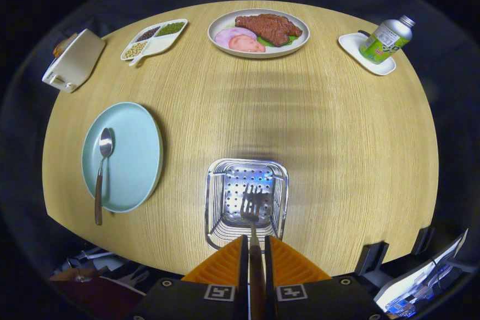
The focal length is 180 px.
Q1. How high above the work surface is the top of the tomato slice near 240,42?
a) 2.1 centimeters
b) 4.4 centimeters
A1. a)

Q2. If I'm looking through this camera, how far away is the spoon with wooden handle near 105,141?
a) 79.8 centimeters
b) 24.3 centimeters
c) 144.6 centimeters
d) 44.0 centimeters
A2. b)

